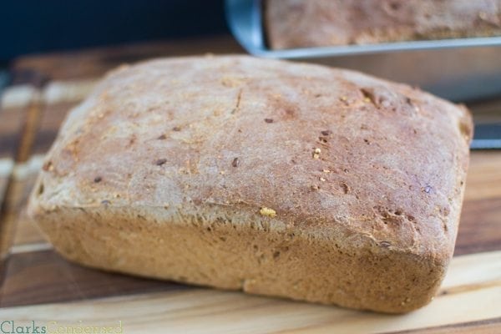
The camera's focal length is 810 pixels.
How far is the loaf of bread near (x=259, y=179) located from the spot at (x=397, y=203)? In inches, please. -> 2.6 inches.
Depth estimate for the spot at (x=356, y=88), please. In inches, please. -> 17.2 inches.
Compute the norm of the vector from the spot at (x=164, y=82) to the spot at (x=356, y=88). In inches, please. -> 4.2 inches.
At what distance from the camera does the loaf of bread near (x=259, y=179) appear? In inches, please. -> 15.4 inches.
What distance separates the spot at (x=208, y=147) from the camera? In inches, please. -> 15.9 inches.
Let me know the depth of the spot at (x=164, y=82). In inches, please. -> 17.7 inches.
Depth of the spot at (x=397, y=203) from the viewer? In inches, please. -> 15.1 inches.
